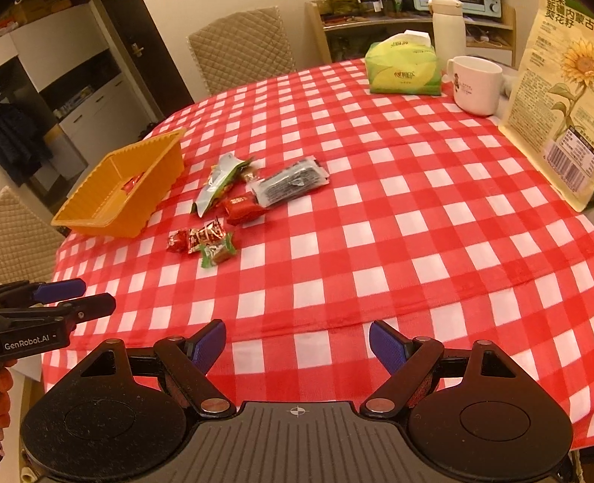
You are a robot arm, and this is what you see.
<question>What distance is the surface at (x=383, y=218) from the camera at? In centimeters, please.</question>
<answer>27.4cm</answer>
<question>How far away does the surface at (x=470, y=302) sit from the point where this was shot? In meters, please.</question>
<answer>0.194m</answer>
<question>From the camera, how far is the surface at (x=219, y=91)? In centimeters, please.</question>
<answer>114.2cm</answer>
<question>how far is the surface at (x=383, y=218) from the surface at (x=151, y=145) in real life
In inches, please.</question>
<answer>16.6in</answer>
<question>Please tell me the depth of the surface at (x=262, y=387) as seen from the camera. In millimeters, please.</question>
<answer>200mm</answer>
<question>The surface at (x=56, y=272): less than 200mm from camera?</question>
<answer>No</answer>
